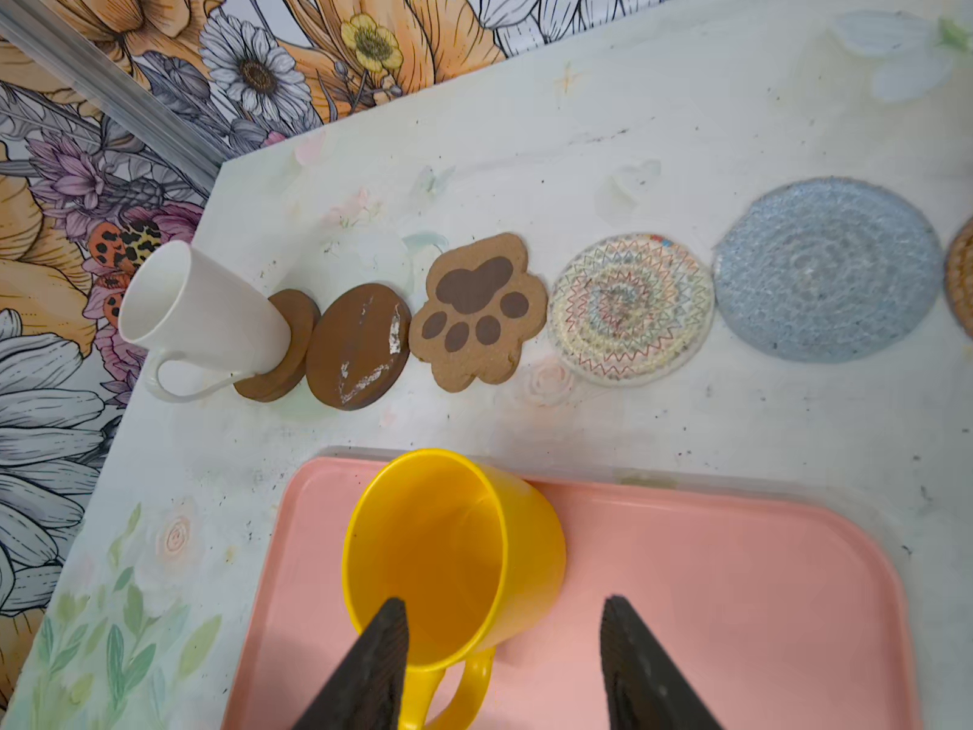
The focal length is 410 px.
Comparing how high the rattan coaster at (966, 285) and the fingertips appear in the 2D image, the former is higher.
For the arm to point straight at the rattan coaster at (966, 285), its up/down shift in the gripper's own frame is 3.9 centimeters up.
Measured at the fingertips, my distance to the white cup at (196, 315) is 32.3 centimeters.
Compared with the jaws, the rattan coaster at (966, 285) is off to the right.
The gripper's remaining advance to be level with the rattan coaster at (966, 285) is 13.8 centimeters.
